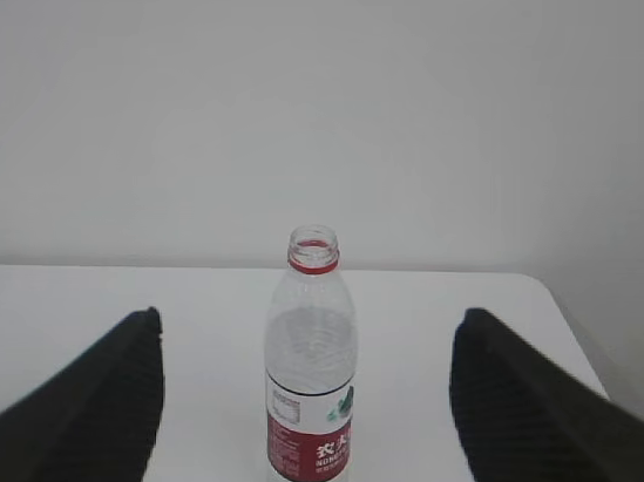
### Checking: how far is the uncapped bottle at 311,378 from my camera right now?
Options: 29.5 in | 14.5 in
14.5 in

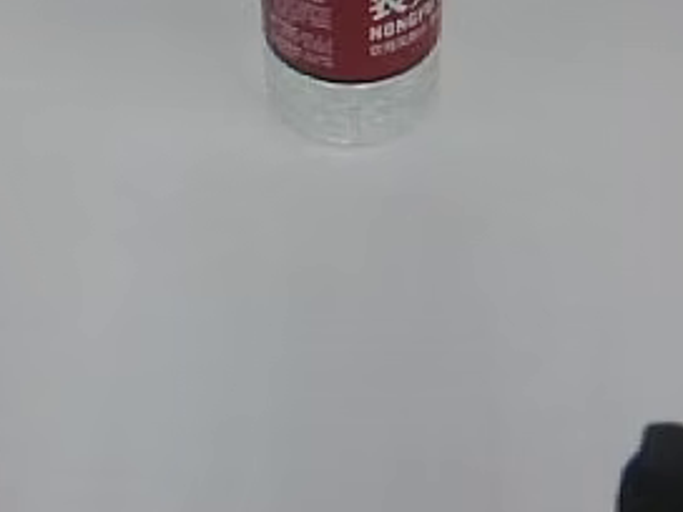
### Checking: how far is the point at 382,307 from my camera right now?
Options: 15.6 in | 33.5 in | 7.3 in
15.6 in

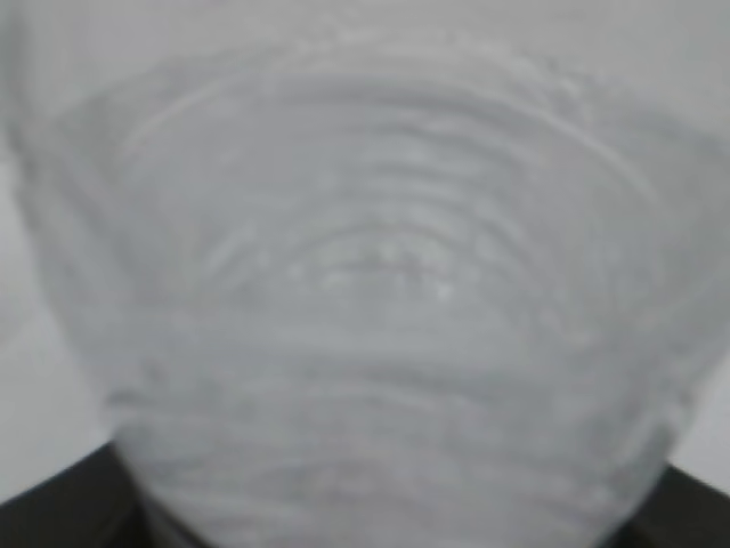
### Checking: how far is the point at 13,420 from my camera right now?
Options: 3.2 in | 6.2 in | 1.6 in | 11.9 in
11.9 in

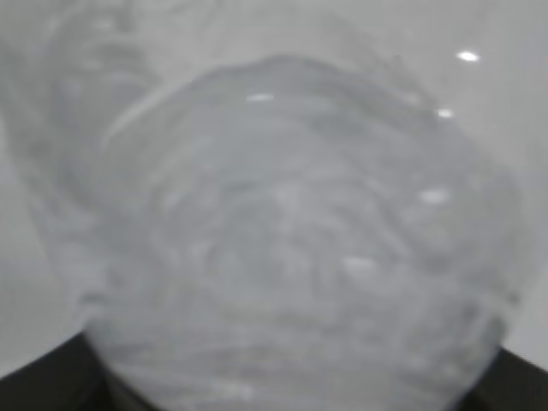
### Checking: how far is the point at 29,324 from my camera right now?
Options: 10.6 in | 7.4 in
10.6 in

